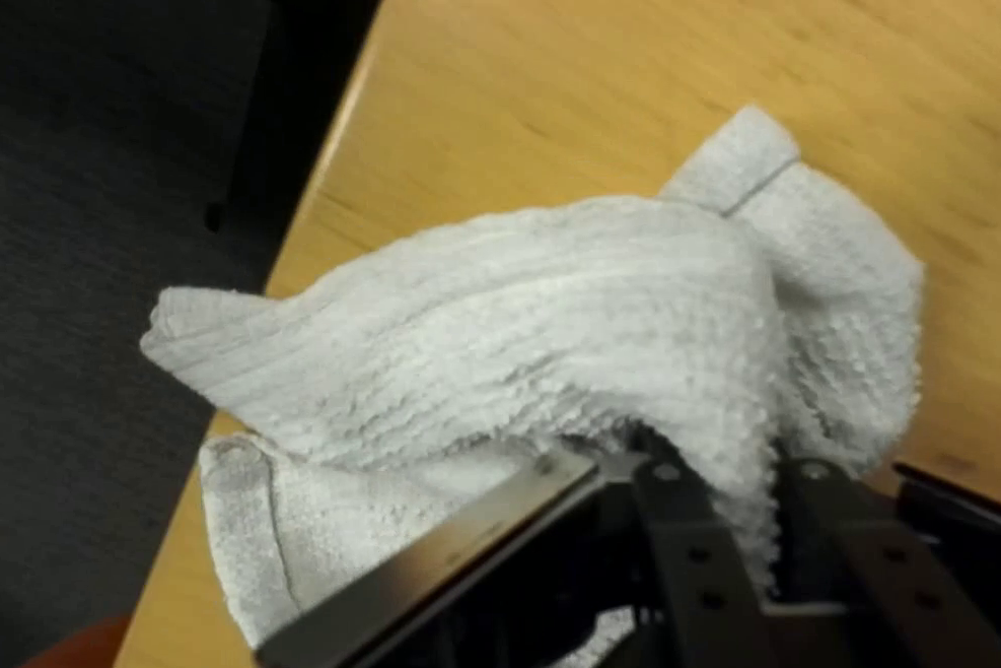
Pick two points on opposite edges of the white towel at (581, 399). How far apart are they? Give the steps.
Actual span ≈ 16.5 cm
Opposite edges: (207, 517), (919, 294)
Apparent span = √((919 − 207)² + (517 − 294)²) = 746 px
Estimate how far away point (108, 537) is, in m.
1.046
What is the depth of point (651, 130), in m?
0.167
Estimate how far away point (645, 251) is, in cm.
14.4
